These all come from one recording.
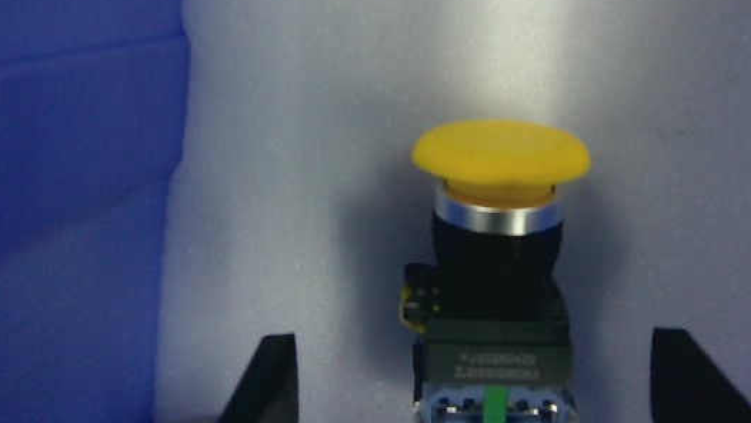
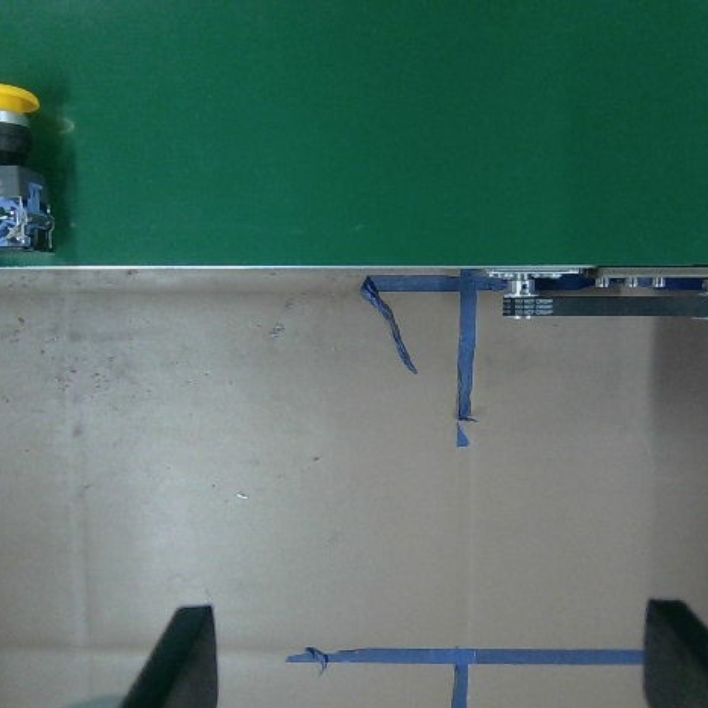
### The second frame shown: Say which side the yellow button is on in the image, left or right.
Left

